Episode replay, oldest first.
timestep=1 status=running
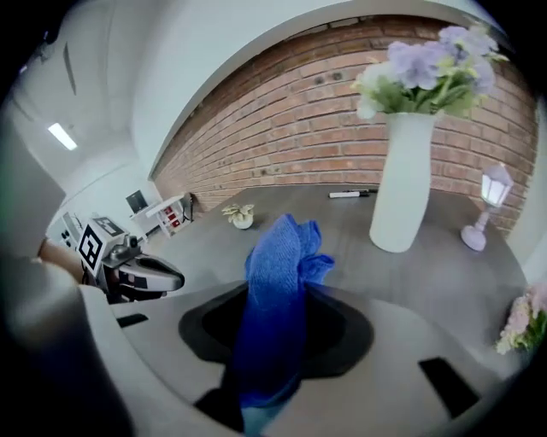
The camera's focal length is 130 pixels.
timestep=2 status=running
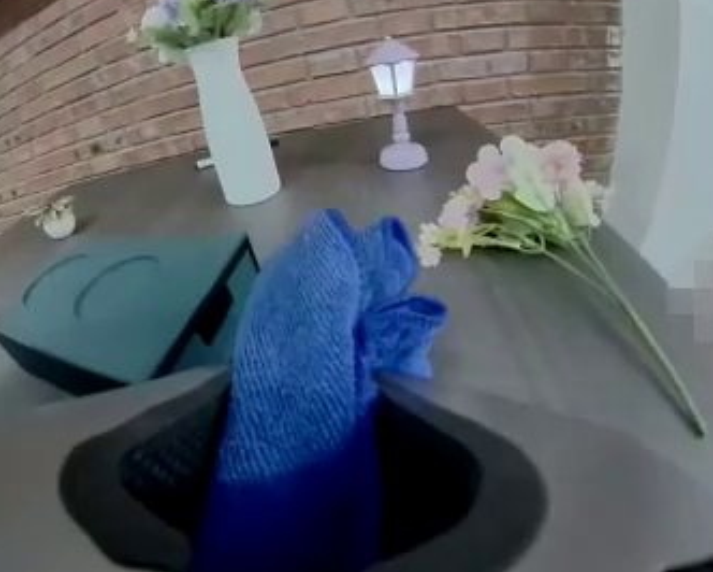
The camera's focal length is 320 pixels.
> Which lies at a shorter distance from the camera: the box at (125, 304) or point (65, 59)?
The box at (125, 304)
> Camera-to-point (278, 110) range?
27.2 in
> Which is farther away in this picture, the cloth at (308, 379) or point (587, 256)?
Point (587, 256)
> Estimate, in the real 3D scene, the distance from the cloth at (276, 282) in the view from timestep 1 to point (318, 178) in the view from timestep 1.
23.1 in
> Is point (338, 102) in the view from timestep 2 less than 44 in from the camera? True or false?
True
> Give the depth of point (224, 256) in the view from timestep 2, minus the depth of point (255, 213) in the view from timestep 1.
-10.0 in
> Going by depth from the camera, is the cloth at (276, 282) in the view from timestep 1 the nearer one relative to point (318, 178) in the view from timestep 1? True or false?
True
